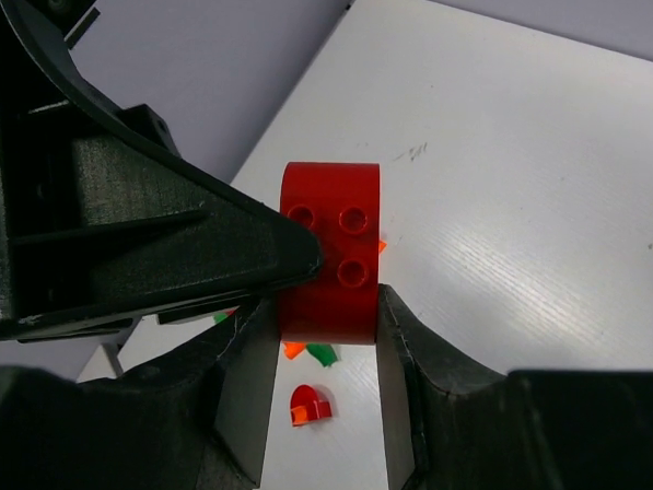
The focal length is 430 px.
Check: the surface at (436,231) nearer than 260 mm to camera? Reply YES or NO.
NO

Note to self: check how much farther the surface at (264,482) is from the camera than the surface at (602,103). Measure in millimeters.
~101 mm

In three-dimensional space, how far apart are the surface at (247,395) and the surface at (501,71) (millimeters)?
~468 mm

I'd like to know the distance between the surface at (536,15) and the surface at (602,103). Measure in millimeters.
~119 mm

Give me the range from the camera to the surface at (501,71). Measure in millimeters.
~452 mm

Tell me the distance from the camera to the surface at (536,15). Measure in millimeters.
~426 mm

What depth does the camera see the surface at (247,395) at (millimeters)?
~96 mm

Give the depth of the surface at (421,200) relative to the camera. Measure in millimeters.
~467 mm

